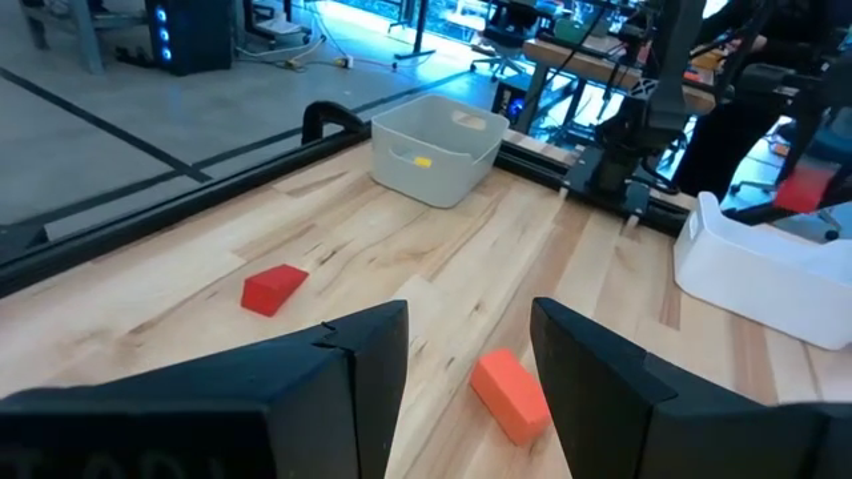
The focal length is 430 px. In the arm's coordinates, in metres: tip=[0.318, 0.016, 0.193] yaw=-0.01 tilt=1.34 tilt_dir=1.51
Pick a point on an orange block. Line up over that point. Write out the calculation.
Orange block: pixel (513, 391)
Where the gripper would land: below the image
Offset right in the image ~ 0.089 m
Offset up in the image ~ 0.119 m
Image right, in the arm's axes = (cos(yaw), sin(yaw)) = (cos(-0.01), sin(-0.01)) = (1.000, -0.010)
Image up, in the arm's axes = (-sin(yaw), cos(yaw)) = (0.010, 1.000)
Move = offset right * image right + offset up * image up = 0.089 * (1.000, -0.010) + 0.119 * (0.010, 1.000) = (0.090, 0.118) m
New position = tip + move = (0.318, 0.016) + (0.090, 0.118) = (0.408, 0.134) m
Length of the move = sqrt(0.090**2 + 0.118**2) = 0.148 m
Lined up already (within 0.02 m)? 0.148 >= 0.02, so no
